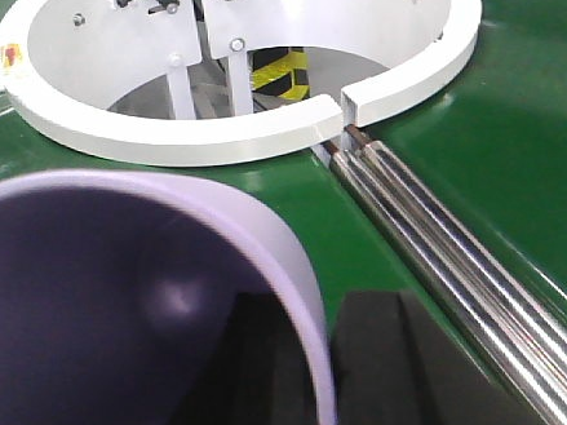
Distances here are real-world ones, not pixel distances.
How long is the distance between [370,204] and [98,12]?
0.60 metres

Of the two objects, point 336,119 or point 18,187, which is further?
point 336,119

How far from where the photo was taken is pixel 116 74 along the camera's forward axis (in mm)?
1050

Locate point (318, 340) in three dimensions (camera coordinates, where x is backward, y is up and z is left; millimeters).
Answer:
(-97, -19, -5)

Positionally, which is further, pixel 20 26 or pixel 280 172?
pixel 20 26

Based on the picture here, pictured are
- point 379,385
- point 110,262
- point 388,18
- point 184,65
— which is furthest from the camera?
point 184,65

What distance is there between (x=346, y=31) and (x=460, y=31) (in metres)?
0.39

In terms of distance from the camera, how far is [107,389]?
159 mm

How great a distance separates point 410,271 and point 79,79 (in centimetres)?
60.9

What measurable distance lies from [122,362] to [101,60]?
36.29 inches

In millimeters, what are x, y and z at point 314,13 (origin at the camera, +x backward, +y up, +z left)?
(-1124, 358, -55)

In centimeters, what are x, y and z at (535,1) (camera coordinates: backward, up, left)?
(-88.6, 30.3, -36.2)

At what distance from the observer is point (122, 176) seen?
0.352 ft

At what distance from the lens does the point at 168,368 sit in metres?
0.18

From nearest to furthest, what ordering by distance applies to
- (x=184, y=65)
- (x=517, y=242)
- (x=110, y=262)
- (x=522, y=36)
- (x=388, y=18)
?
(x=110, y=262) → (x=517, y=242) → (x=522, y=36) → (x=388, y=18) → (x=184, y=65)

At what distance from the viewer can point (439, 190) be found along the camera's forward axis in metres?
0.63

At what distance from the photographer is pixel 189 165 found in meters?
0.67

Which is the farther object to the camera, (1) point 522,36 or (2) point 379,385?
(1) point 522,36

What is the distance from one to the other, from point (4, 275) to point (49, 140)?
637mm

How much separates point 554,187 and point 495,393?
0.59 m

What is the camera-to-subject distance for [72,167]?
0.69 metres

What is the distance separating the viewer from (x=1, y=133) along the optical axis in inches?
29.15

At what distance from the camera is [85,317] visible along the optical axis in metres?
0.16
